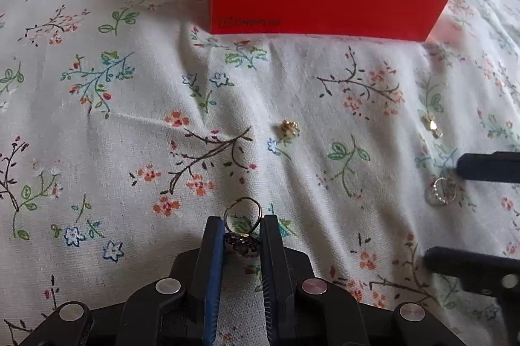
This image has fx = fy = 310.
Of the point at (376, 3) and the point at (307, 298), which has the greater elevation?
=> the point at (307, 298)
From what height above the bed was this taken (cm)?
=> 13.2 cm
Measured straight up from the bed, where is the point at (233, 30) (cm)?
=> 0.0 cm
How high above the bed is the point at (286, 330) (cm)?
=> 5.1 cm
